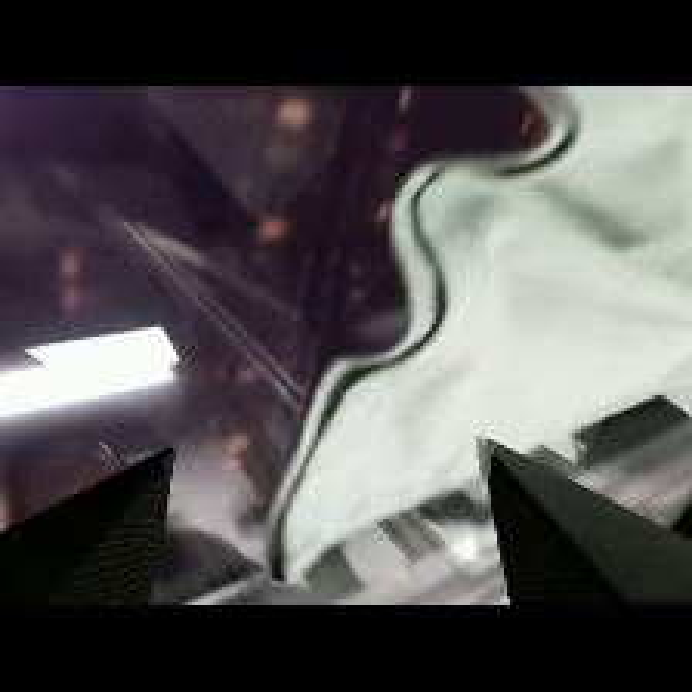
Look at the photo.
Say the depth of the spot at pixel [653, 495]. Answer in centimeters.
61.0 cm

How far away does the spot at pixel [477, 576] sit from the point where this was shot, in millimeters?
501 mm

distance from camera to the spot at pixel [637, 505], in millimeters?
619 mm

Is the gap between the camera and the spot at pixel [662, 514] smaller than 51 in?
yes

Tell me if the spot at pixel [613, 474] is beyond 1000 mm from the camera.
no

